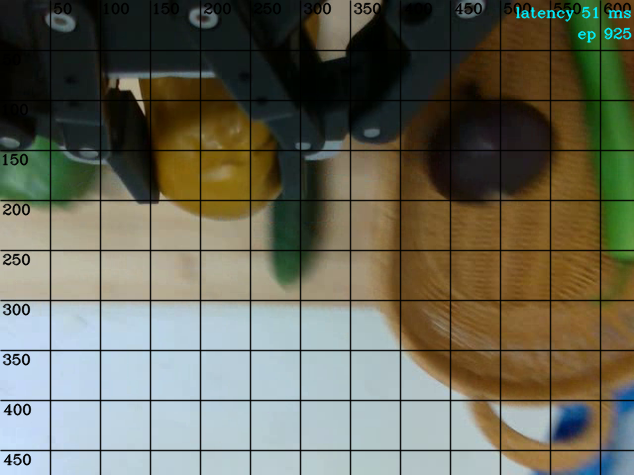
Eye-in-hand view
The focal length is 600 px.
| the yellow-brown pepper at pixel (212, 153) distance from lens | 17.0 centimetres |
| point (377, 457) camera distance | 58.1 centimetres |
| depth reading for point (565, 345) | 46.3 centimetres |
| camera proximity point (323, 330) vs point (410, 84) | point (410, 84) |
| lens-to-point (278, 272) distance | 46.1 centimetres |
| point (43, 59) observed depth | 10.3 centimetres |
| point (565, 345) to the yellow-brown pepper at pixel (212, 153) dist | 38.2 centimetres |
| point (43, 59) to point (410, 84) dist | 6.9 centimetres |
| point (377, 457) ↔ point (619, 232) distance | 30.4 centimetres |
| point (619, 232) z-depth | 44.5 centimetres |
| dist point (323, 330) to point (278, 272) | 8.8 centimetres |
